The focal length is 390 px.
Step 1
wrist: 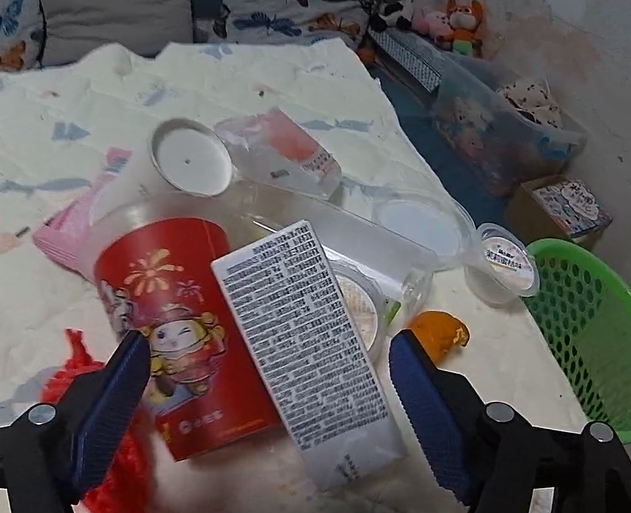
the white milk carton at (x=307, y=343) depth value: 142 millimetres.
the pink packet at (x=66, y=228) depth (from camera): 219 millimetres.
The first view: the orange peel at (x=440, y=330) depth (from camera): 219 millimetres.
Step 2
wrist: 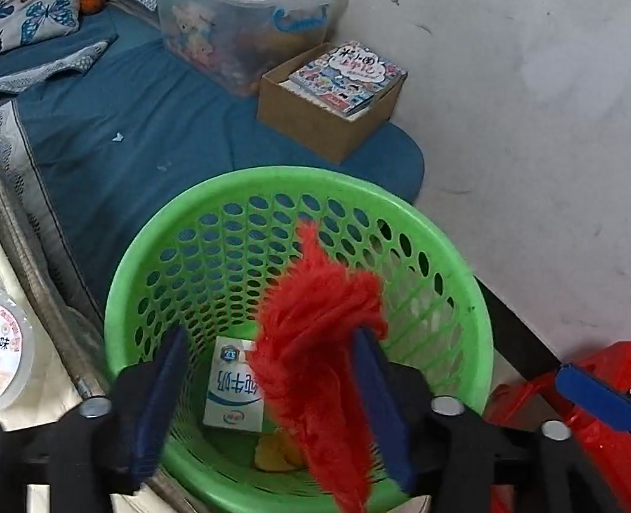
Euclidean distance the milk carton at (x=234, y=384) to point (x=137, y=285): 204 millimetres.
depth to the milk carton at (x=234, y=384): 407 millimetres.
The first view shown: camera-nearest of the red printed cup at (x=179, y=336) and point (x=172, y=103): The red printed cup at (x=179, y=336).
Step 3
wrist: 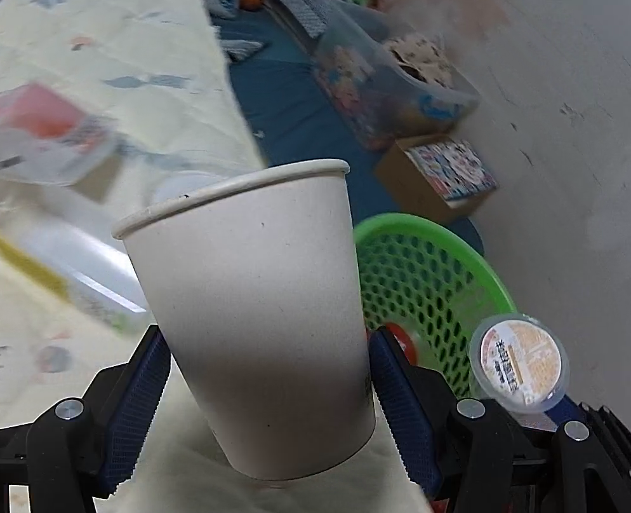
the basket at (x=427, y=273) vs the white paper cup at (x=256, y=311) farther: The basket.
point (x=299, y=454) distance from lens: 98 millimetres.
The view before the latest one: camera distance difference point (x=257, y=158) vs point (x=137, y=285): 463 millimetres.
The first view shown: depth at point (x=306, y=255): 142 millimetres.
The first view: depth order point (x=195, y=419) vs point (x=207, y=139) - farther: Point (x=207, y=139).
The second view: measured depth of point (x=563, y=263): 752 millimetres.
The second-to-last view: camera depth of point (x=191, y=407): 387 millimetres.
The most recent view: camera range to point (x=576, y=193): 778 millimetres.
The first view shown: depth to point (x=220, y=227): 199 millimetres.
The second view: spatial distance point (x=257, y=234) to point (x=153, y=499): 254 millimetres.
